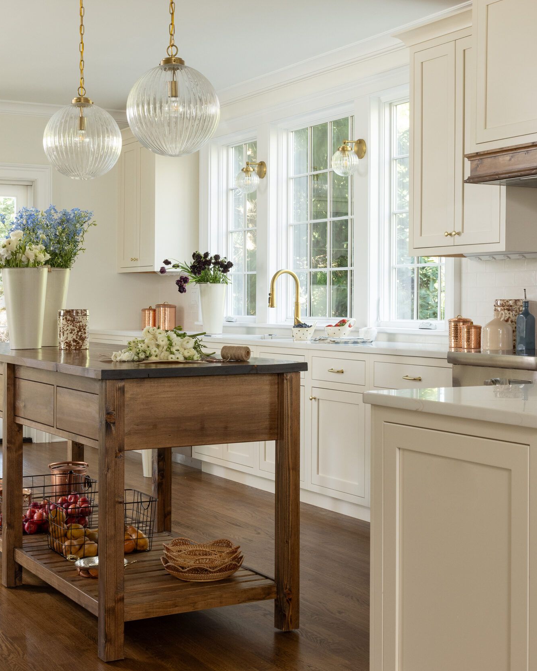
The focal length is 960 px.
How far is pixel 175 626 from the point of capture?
10.8 ft

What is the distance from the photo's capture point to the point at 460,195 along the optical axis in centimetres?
448

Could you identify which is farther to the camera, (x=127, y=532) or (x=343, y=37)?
(x=343, y=37)

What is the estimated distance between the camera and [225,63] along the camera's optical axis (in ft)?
20.3

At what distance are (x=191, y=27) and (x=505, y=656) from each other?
4295mm

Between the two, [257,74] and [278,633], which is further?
[257,74]

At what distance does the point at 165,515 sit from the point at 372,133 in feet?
8.84

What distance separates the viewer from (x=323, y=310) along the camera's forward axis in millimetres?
6251

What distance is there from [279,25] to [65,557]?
10.3 ft

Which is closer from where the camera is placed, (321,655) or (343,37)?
(321,655)

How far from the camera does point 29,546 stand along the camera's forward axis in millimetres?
3824

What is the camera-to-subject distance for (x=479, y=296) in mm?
4940

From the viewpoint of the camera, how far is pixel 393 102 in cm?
553

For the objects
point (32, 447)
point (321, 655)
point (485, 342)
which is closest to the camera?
point (321, 655)

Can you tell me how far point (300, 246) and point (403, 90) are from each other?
1446 millimetres

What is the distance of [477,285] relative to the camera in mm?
4953

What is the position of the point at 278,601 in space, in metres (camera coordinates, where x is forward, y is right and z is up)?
(3.19, 0.03, -0.88)

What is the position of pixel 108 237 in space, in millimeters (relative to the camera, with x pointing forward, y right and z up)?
(8028, -1322, 809)

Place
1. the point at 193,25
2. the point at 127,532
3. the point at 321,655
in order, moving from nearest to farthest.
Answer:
the point at 321,655, the point at 127,532, the point at 193,25

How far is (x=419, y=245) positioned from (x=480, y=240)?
0.45 meters

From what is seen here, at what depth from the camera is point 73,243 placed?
4.24 meters

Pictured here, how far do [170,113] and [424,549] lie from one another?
7.02 ft

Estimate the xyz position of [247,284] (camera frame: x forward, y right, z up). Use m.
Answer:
(7.13, -0.16, 0.37)
